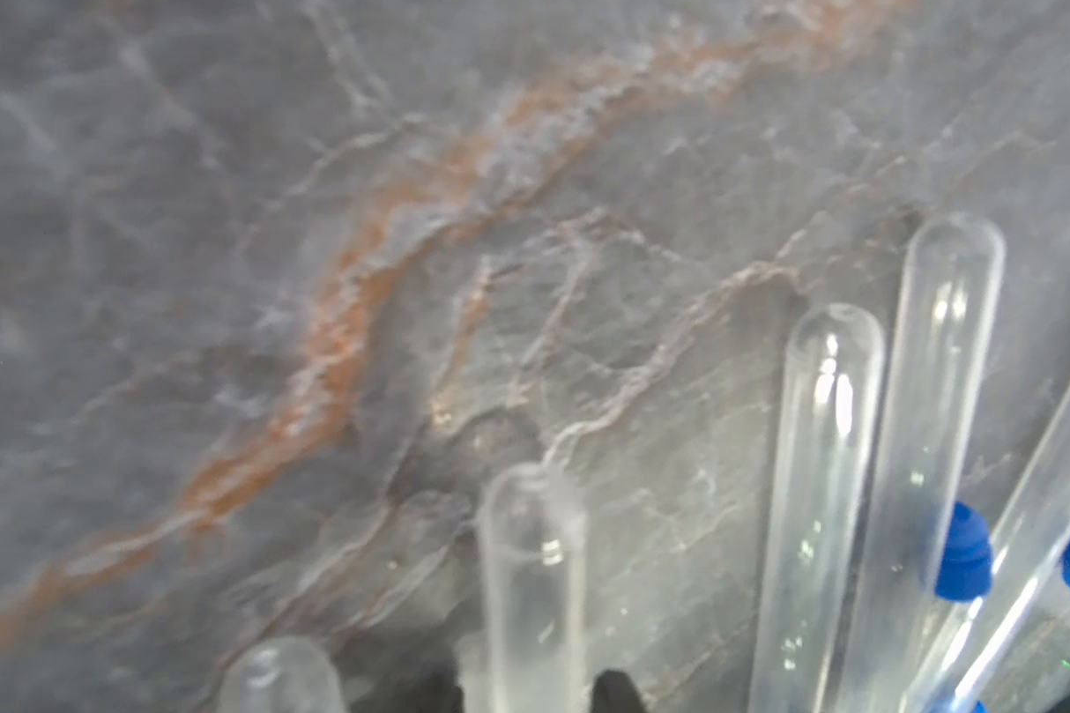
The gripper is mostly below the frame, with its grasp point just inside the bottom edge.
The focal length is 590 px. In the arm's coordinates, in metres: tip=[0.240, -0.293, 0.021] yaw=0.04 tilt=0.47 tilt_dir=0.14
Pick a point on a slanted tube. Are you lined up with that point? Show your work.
Slanted tube: pixel (834, 354)
Spot straight below the gripper: (505, 692)
Offset right in the picture ≈ 0.061 m
Offset up in the picture ≈ 0.047 m
Picture right, in the arm's axes = (cos(yaw), sin(yaw)) = (cos(0.04), sin(0.04)) = (0.999, 0.040)
Picture up, in the arm's axes = (-sin(yaw), cos(yaw)) = (-0.040, 0.999)
Move = offset right × picture right + offset up × picture up = 0.061 × (0.999, 0.040) + 0.047 × (-0.040, 0.999) = (0.059, 0.049) m
Goal = tip + move = (0.240, -0.293) + (0.059, 0.049) = (0.299, -0.244) m
Length of the move = √(0.059² + 0.049²) = 0.077 m
Lined up (within 0.02 m)? 0.077 ≥ 0.02, so no
